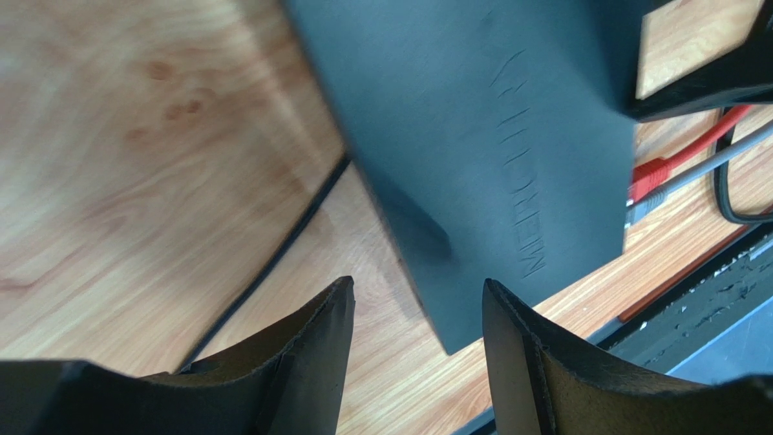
the box at (x=486, y=127) separation from fingertips:
6.0 cm
the red plug at (x=649, y=178) distance along gripper axis:
7.2 cm
the red plug at (x=649, y=178) offset from gripper (L/R):
right 11.2 cm
